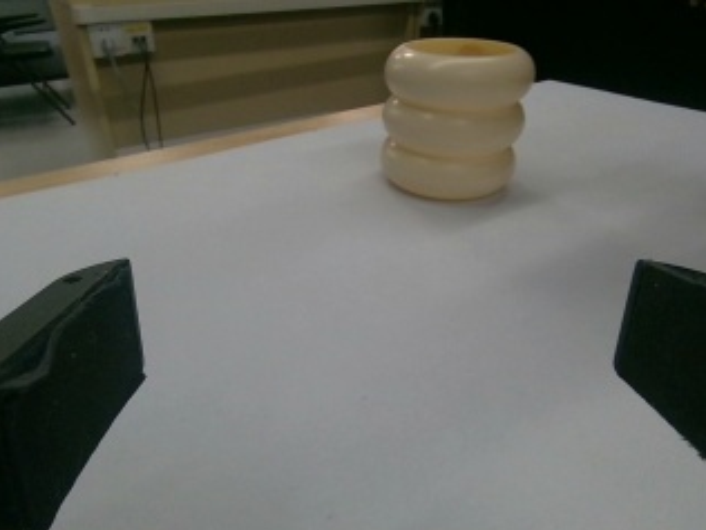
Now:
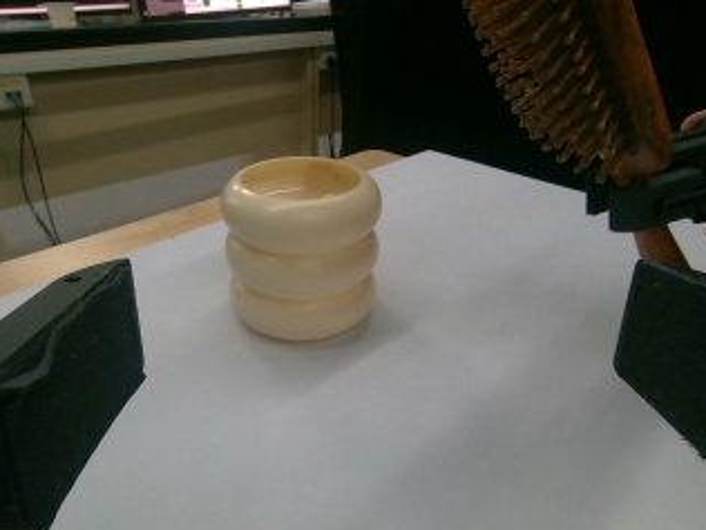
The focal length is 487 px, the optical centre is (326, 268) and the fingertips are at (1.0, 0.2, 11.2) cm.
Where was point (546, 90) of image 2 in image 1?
out of view
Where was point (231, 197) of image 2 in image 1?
[394, 64]
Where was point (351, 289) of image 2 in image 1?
[495, 154]
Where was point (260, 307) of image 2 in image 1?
[410, 164]
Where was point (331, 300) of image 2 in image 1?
[476, 161]
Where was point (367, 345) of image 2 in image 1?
[507, 207]
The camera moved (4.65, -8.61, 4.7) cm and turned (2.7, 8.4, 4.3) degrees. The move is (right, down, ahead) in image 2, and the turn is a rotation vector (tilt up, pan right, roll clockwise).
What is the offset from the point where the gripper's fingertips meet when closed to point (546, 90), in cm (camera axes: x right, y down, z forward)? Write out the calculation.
Same point in image 1: out of view, so can't triangulate
Depth by eye ≈ 19.4 cm
Right of the camera = (x - centre x) * depth / focal length = (546 - 326) * 19.4 / 487 = 8.8 cm
Down from the camera = (y - centre y) * depth / focal length = (90 - 268) * 19.4 / 487 = -7.1 cm
Offset = (right, down, depth) - fingertips = (8.8, -7.1, 19.4) - (1.0, 0.2, 11.2) = (7.8, -7.3, 8.2) cm
Between the fingers? no
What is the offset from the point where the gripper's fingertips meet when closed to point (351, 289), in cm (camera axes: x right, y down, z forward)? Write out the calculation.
Same point in image 1: (495, 154)
Lens distortion: small
With the camera's turn undone = (495, 154) rotated by (-2.7, -8.4, -4.3) degrees = (410, 173)
Parallax in y = 173 - 289 = -116 px
Pixels from centre = 173 - 268 = -95 px
Depth = (focal length * move down - pixels from centre * move ahead) / parallax = (487 * (-8.61) - (-95) * 4.7) / (-116) = (-4193.07 - (-446.5)) / (-116) = -3746.57 / (-116) = 32.3 cm
Right of the camera = (x - centre x) * depth / focal length = (351 - 326) * 32.3 / 487 = 1.7 cm
Down from the camera = (y - centre y) * depth / focal length = (289 - 268) * 32.3 / 487 = 1.4 cm
Offset = (right, down, depth) - fingertips = (1.7, 1.4, 32.3) - (1.0, 0.2, 11.2) = (0.7, 1.2, 21.1) cm
Between the fingers? no
